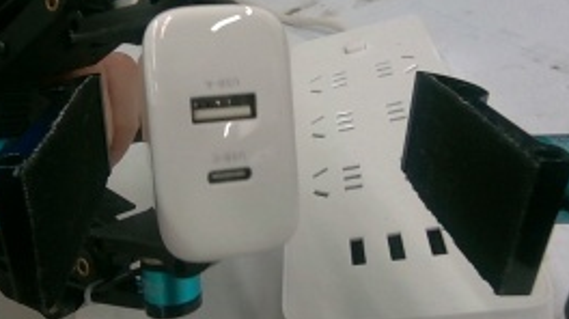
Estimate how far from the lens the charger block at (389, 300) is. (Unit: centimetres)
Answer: Maybe 15.6 centimetres.
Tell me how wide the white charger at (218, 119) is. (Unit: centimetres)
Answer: Somewhere near 2.8 centimetres.
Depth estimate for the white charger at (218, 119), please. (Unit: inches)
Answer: Maybe 3.4 inches.
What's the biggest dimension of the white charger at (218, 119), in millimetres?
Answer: Looks like 47 millimetres.
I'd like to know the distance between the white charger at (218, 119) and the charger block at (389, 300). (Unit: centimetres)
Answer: That's roughly 10.7 centimetres.
